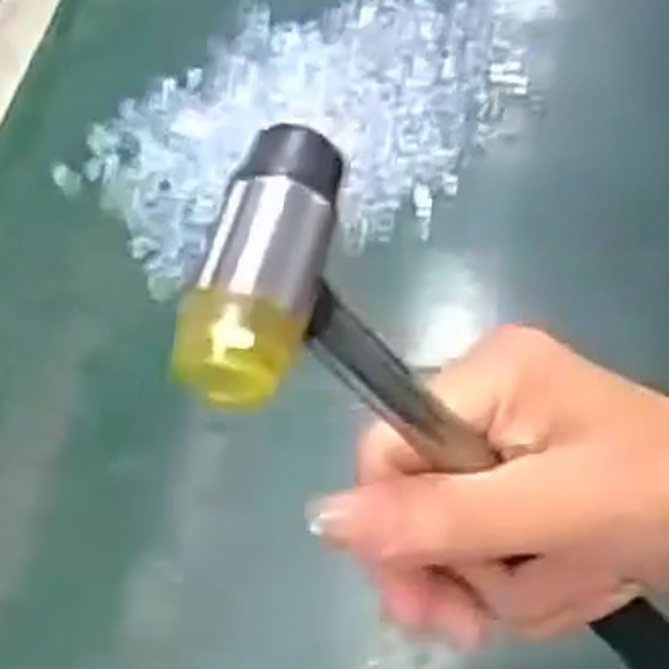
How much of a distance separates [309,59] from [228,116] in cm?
4.7

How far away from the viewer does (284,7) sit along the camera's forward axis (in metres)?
0.63

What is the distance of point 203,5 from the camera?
24.49 inches

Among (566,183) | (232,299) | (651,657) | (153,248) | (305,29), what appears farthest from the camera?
(566,183)

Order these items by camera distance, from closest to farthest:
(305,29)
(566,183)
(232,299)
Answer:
1. (232,299)
2. (305,29)
3. (566,183)

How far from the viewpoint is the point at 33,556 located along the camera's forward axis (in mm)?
445

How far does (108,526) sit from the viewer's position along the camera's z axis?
0.45 metres

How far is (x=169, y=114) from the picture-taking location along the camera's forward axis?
580 mm

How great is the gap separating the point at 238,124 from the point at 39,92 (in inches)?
4.27

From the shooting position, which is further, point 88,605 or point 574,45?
point 574,45

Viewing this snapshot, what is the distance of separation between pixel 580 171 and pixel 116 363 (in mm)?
296

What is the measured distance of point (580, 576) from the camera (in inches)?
12.98

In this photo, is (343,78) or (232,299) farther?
(343,78)

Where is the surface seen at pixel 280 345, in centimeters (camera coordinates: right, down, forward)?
(-1.0, 0.2, 24.8)

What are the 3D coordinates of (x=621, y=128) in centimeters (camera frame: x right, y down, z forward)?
(14.8, -10.6, 65.2)

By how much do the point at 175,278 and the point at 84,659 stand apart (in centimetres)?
16.5

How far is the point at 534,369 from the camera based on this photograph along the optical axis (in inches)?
12.43

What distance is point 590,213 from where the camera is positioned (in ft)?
2.25

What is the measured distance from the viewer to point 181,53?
0.61m

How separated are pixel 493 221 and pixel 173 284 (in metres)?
0.23

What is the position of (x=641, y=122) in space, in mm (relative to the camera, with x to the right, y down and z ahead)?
(158, -109, 652)

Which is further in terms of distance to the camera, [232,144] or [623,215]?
[623,215]

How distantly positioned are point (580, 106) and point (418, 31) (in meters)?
0.10
